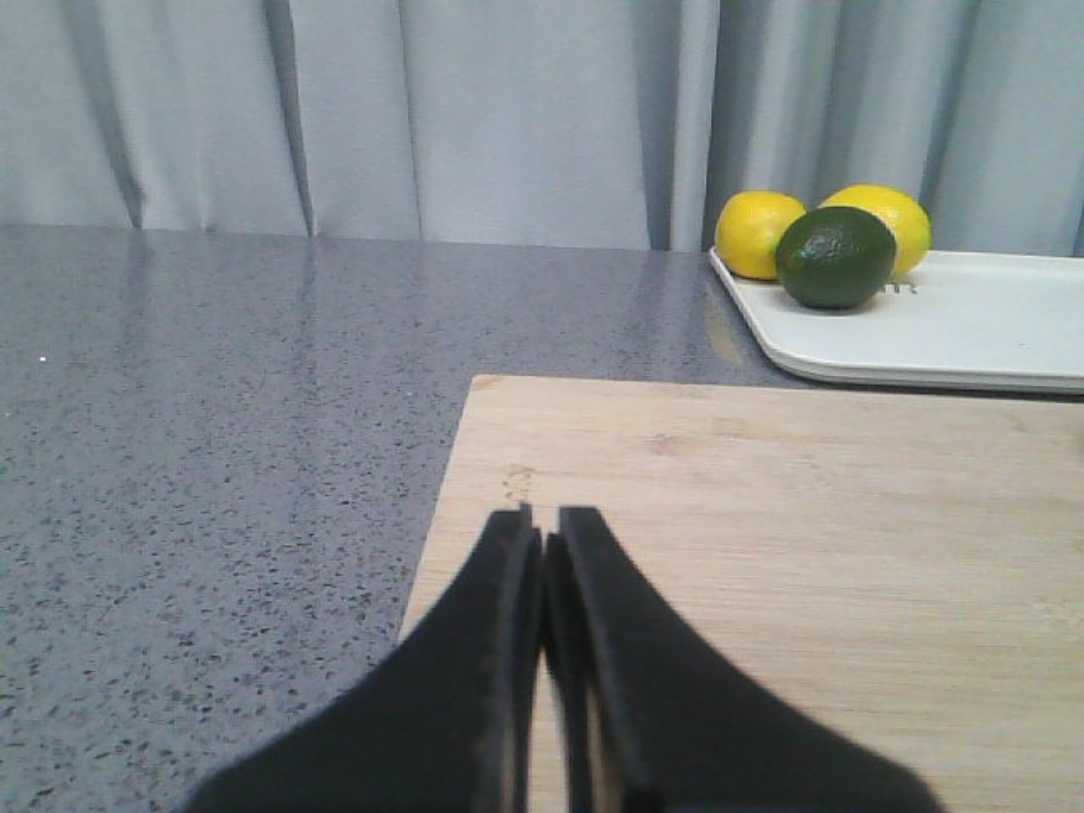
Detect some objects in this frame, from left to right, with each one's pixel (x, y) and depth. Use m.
yellow lemon: [749, 229], 0.579 m
wooden cutting board: [905, 571], 0.253 m
yellow lemon: [910, 226], 0.578 m
white tray: [957, 319], 0.534 m

